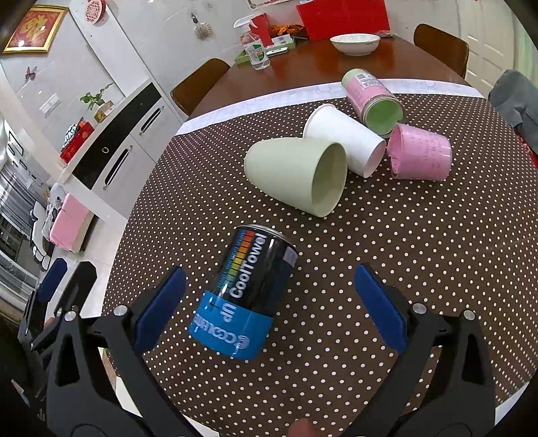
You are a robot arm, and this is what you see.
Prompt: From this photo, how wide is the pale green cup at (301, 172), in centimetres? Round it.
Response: 7 cm

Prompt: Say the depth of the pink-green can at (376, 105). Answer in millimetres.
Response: 226 mm

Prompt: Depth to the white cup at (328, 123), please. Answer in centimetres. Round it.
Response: 22 cm

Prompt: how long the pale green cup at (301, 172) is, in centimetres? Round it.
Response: 12 cm

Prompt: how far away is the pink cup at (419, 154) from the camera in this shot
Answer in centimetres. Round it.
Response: 17 cm

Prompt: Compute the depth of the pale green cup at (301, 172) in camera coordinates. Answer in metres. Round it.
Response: 0.19 m

